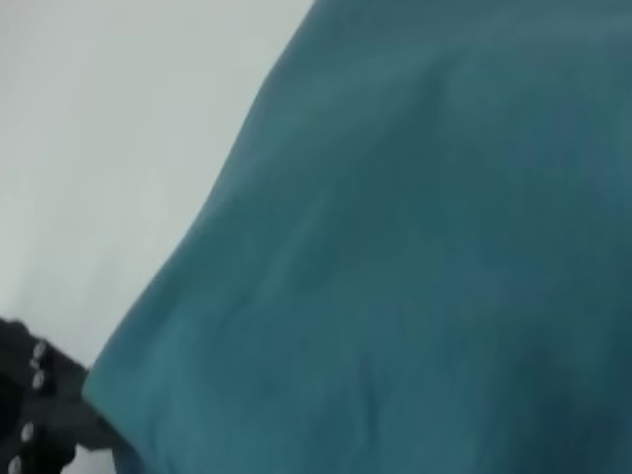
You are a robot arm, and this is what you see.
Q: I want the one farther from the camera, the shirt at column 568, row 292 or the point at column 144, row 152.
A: The point at column 144, row 152, I'd say.
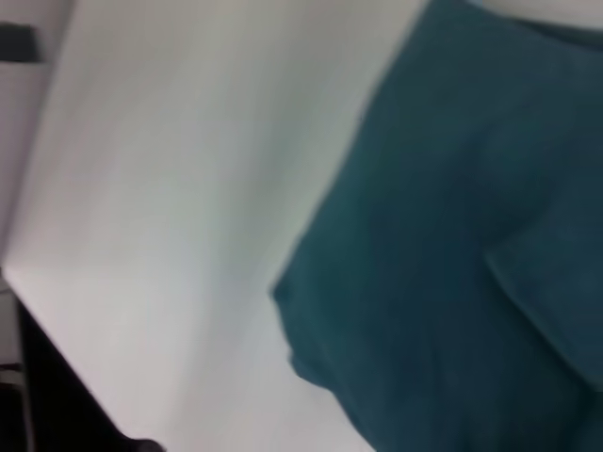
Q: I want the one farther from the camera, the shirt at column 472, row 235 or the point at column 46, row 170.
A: The point at column 46, row 170, I'd say.
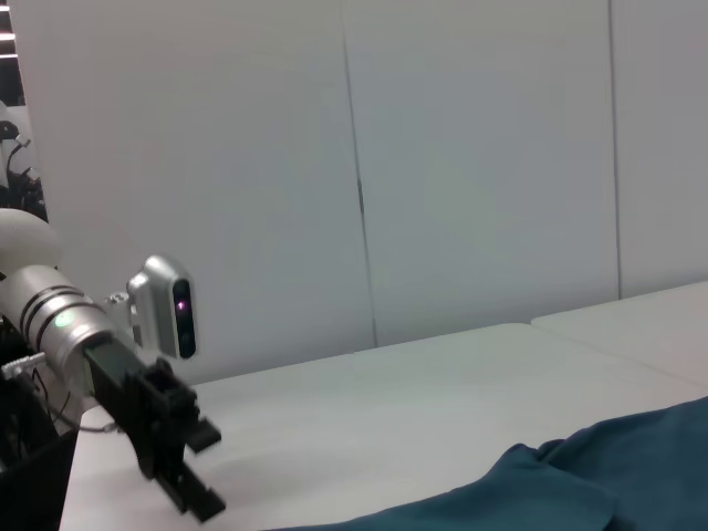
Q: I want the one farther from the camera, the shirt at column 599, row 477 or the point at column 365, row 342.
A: The point at column 365, row 342, I'd say.
